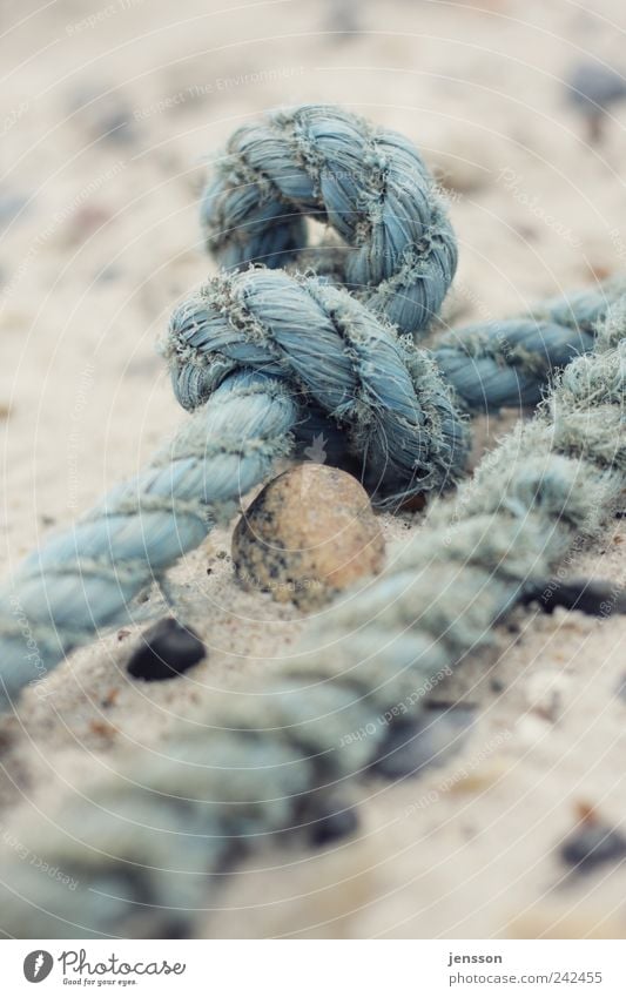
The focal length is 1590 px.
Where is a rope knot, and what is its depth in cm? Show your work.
Location: (325, 374)
Endpoints: (192, 298), (466, 453)
Span in pixels = sqrt((466 - 192)^2 + (453 - 298)^2) = 315 px
True span ≈ 8.9 cm
Depth = focal length * true span / span in pixels = 1590 * 8.9 / 315 = 44.9 cm
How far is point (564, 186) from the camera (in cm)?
60.7
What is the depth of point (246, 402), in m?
0.443
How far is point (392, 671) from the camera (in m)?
0.391
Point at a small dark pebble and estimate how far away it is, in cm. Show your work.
Location: (423, 741)
Endpoints: (372, 769), (473, 713)
Span in pixels = sqrt((473 - 372)^2 + (769 - 713)^2) = 115 px
True span ≈ 2.9 cm
Depth = focal length * true span / span in pixels = 1590 * 2.9 / 115 = 40.1 cm
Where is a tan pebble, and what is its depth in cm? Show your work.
Location: (308, 537)
Endpoints: (236, 572), (370, 505)
Span in pixels = sqrt((370 - 236)^2 + (572 - 505)^2) = 150 px
True span ≈ 4.1 cm
Depth = focal length * true span / span in pixels = 1590 * 4.1 / 150 = 43.5 cm
